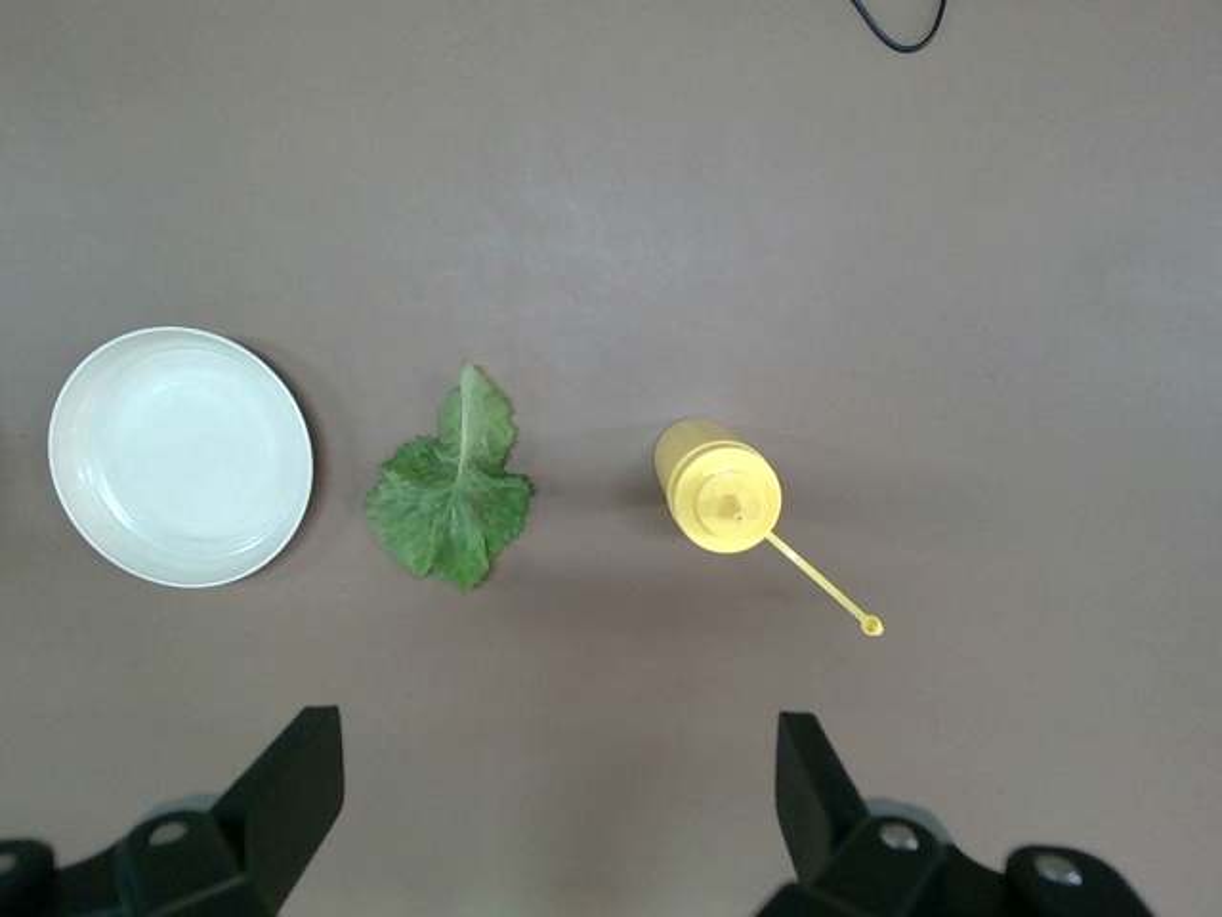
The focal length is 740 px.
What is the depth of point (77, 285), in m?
0.56
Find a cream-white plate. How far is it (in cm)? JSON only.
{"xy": [184, 457], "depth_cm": 56.9}
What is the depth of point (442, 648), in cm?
59.9
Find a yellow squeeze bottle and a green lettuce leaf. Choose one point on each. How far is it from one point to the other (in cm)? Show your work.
Yellow squeeze bottle: pixel (718, 484), depth ≈ 40.9 cm
Green lettuce leaf: pixel (457, 488), depth ≈ 55.9 cm
Offset across the image ≈ 17.7 cm
Depth offset = 55.9 - 40.9 = 15.0 cm
Distance = √(offset across the image² + depth offset²) = √(17.7² + 15.0²) = 23.2 cm
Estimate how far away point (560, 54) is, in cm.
53.4
